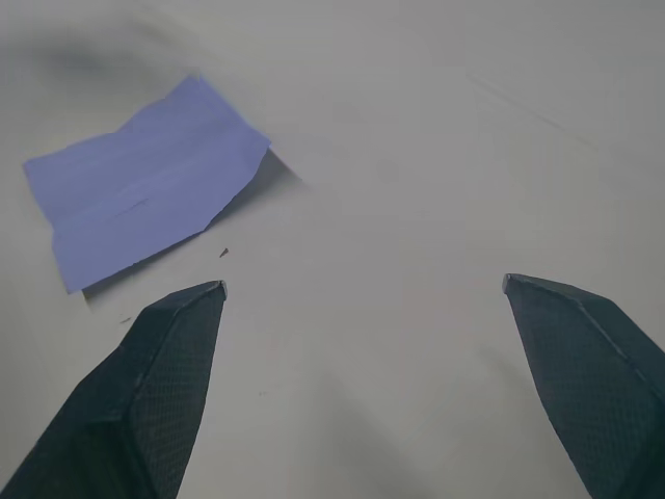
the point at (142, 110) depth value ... 308 mm
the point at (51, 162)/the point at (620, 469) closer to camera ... The point at (620, 469)
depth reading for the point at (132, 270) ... 230 mm
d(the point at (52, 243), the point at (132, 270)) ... 50 mm
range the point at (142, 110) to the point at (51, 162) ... 74 mm
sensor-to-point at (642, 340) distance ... 65 mm
